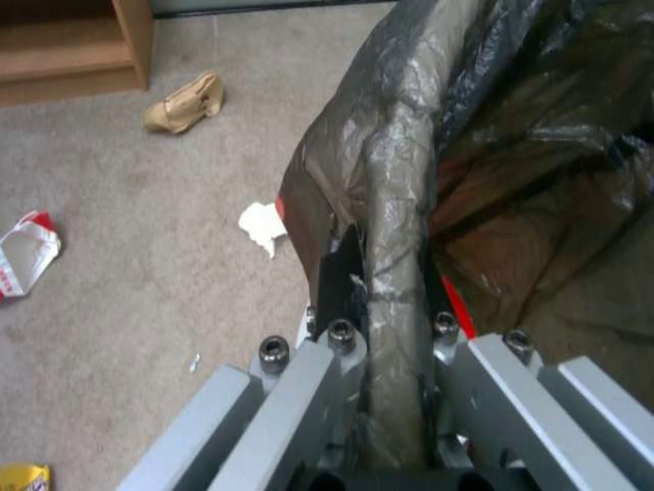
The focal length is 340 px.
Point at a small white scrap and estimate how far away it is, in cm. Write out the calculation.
Location: (259, 220)
Opposite edges: (248, 206), (278, 236)
Size in pixels = sqrt((278 - 248)**2 + (236 - 206)**2) = 42 px
Actual size ~ 8.0 cm
Depth = focal length * actual size / size in pixels = 340 * 8.0 / 42 = 64.8 cm
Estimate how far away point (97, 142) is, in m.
0.771
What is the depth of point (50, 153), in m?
0.744
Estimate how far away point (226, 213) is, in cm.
68.7
